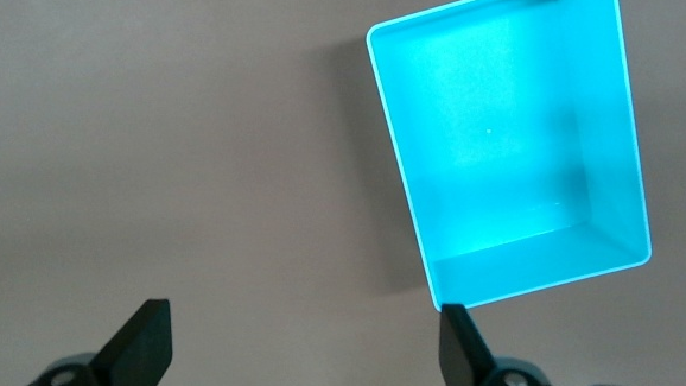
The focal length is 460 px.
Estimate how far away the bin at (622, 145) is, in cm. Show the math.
Physical span ≈ 25.6 cm
Edge pixels: (399, 169), (632, 110)
Span in the image = √((632 - 399)² + (169 - 110)²) = 240 px
Depth = focal length · physical span / span in the image = 460 · 25.6 / 240 = 49.1 cm
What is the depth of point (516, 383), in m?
0.103
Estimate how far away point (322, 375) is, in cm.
63.8
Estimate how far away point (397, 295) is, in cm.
61.1
